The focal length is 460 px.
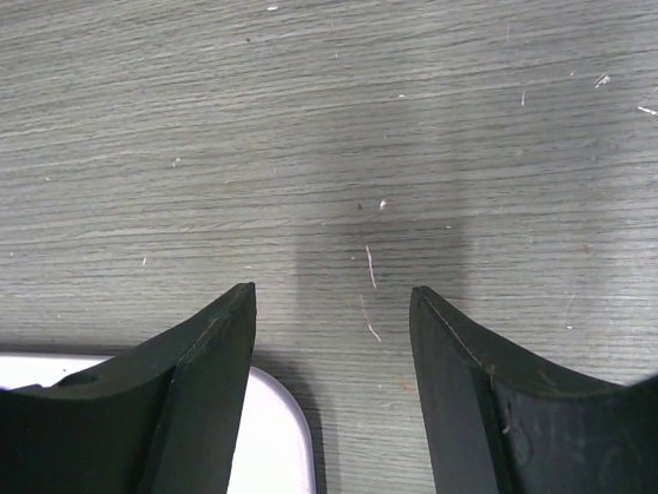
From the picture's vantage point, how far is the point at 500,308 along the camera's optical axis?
171 mm

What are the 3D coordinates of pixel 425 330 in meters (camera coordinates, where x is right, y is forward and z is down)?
(0.026, 0.123, 0.022)

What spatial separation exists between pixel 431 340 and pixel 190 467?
6.1cm

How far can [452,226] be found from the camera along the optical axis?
17.3cm

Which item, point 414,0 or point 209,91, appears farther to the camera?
point 209,91

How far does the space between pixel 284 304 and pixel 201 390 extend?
0.10 metres

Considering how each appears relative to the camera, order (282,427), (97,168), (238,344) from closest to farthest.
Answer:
(238,344) < (282,427) < (97,168)

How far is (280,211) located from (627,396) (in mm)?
161

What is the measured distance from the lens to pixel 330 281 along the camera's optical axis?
0.19m

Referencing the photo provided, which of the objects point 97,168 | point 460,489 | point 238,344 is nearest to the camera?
point 460,489

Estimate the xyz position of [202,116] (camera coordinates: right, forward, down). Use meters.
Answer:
(-0.054, 0.198, -0.056)

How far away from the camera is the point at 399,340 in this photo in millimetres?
183

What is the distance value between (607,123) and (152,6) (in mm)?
189

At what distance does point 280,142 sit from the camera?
0.621 ft

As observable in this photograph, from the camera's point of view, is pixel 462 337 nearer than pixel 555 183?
Yes

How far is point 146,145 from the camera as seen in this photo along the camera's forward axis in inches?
8.17

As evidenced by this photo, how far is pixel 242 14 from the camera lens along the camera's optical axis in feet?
0.62

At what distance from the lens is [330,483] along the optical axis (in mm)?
198

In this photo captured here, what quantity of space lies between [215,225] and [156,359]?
11.9cm

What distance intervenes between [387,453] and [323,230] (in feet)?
0.31

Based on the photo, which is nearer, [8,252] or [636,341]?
[636,341]

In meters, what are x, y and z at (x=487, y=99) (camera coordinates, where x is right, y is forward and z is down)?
(0.057, 0.165, -0.053)

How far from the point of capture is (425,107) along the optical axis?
0.562ft
